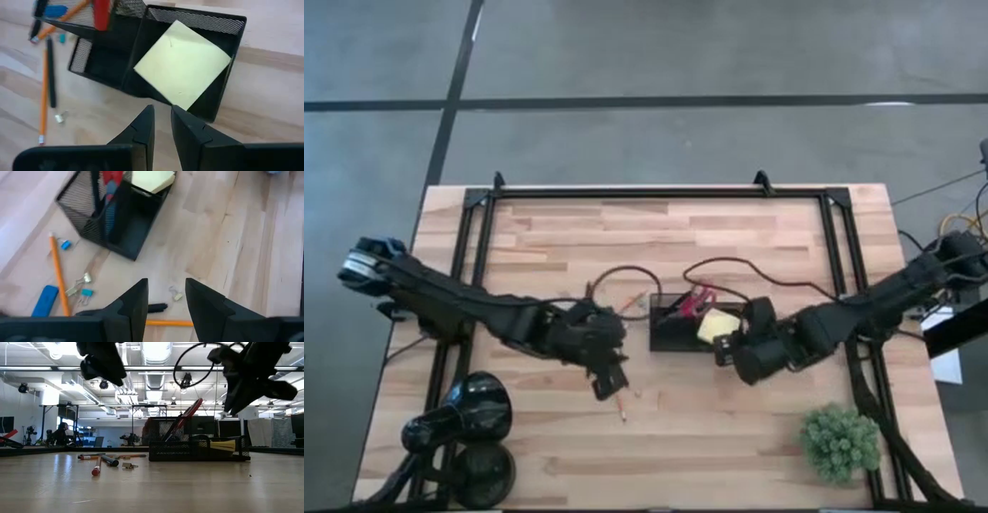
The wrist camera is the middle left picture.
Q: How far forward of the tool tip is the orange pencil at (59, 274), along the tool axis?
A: 4.7 inches
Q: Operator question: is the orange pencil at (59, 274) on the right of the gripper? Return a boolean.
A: false
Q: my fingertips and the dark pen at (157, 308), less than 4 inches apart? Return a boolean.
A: false
